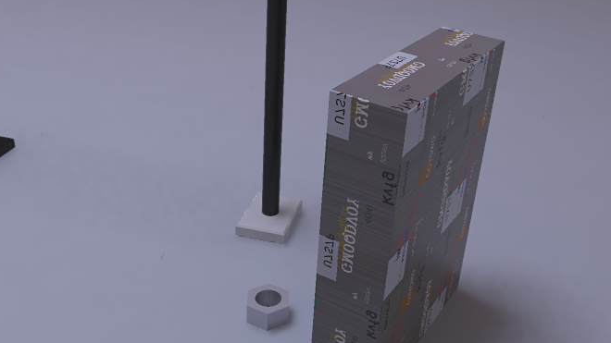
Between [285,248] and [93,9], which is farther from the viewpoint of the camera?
[93,9]

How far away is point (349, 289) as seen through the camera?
0.530 meters

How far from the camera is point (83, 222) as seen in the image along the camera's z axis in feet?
2.593

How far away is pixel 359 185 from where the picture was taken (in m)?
0.486

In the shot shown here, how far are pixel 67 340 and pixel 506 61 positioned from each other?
1.007m

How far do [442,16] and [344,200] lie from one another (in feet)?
3.941

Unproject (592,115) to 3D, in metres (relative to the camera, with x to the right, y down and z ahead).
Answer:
(0.476, -0.093, 1.137)

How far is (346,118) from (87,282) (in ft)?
1.186

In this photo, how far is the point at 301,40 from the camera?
138.9 centimetres

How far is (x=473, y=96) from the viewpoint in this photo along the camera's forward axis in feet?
1.827

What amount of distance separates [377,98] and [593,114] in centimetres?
80.7

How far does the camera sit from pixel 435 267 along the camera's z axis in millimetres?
615

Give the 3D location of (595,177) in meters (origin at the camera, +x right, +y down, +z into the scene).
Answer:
(0.398, 0.009, 0.943)

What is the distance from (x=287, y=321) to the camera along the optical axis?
0.657 meters

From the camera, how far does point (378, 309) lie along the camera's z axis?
522mm
